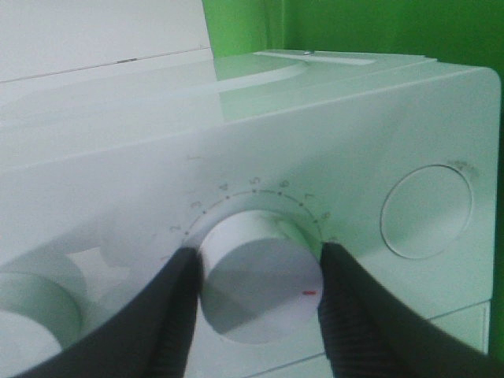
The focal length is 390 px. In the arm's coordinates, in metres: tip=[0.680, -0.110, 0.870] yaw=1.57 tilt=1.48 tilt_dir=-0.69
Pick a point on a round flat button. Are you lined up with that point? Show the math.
Round flat button: pixel (425, 212)
Where the gripper would land if lowered vertically: (252, 277)
Error right in the picture ≈ -0.012 m, after correcting for the viewing angle (in raw pixels, the point is right of the landing spot)
Error up in the picture ≈ -0.003 m
Picture right, in the arm's axes = (cos(yaw), sin(yaw)) = (cos(1.57), sin(1.57)) = (0.001, 1.000)
Picture up, in the arm's axes = (-sin(yaw), cos(yaw)) = (-1.000, 0.001)
Move = error right × picture right + error up × picture up = -0.012 × (0.001, 1.000) + (-0.003) × (-1.000, 0.001) = (0.003, -0.012) m
Goal = tip + move = (0.680, -0.110) + (0.003, -0.012) = (0.683, -0.122) m
Distance to move = √(0.003² + (-0.012)²) = 0.012 m
Lined up (within 0.02 m)? 0.012 < 0.02, so yes
